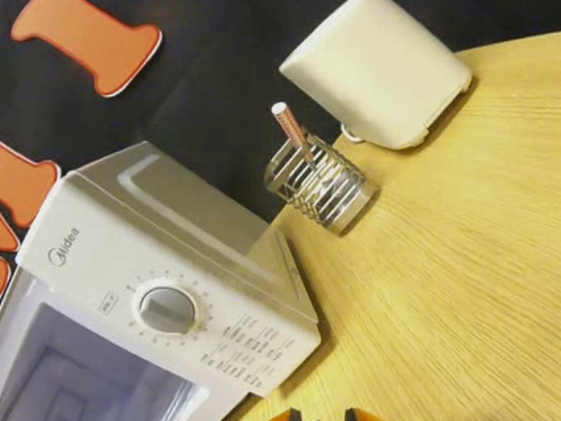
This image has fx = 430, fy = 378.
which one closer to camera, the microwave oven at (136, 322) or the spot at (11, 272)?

The microwave oven at (136, 322)

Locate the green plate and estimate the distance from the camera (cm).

I can't find the green plate in this picture.

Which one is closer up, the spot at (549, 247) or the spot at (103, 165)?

The spot at (549, 247)

